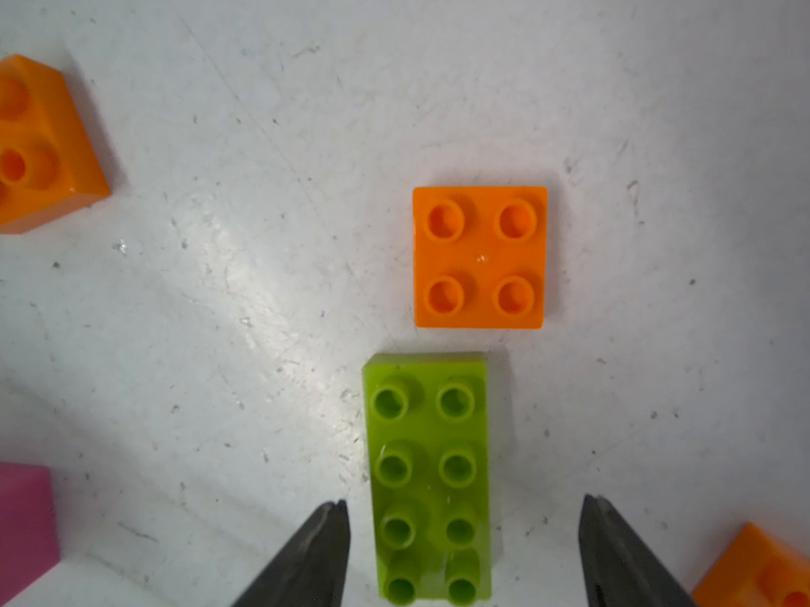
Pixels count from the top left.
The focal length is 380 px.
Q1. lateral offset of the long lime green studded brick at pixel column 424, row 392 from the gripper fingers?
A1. 1.0cm left.

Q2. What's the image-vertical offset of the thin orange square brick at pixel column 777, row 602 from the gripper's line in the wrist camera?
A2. You need 1.9cm down.

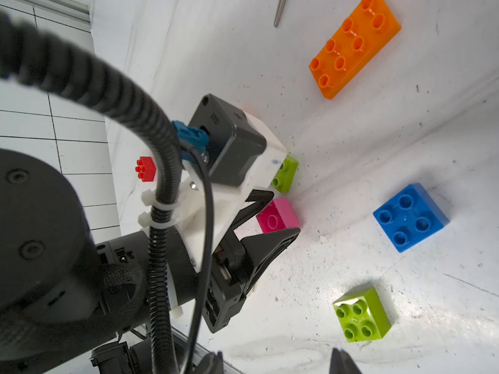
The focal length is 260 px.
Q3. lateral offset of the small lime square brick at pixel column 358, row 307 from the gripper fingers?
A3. 6.3cm right.

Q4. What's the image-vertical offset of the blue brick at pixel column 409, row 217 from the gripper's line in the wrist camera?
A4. You need 1.5cm up.

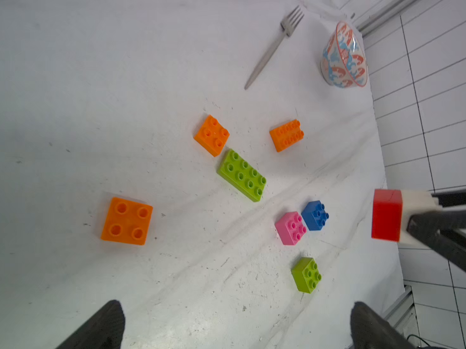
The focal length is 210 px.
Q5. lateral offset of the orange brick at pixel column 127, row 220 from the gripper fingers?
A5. 8.8cm left.

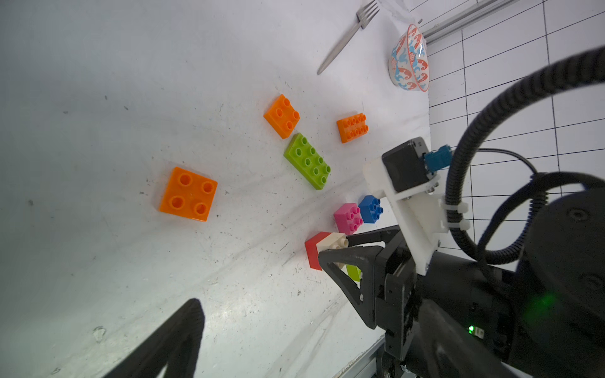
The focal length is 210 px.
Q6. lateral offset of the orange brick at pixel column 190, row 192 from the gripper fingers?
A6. 9.0cm left.

